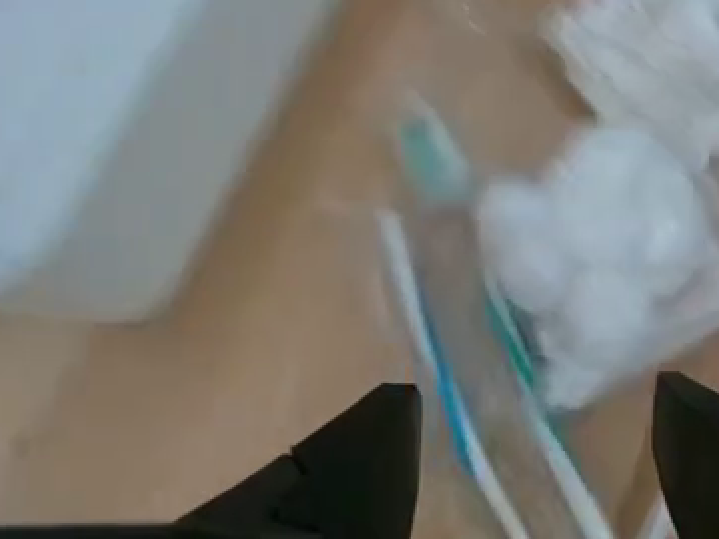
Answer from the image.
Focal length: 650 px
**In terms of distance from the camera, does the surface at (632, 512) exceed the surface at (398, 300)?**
No.

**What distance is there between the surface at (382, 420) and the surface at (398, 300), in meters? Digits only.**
0.141

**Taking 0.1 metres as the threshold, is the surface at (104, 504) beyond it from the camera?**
Yes.

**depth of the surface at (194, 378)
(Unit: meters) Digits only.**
0.227

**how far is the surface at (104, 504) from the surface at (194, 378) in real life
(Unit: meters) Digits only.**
0.047

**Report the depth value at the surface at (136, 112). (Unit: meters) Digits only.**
0.169

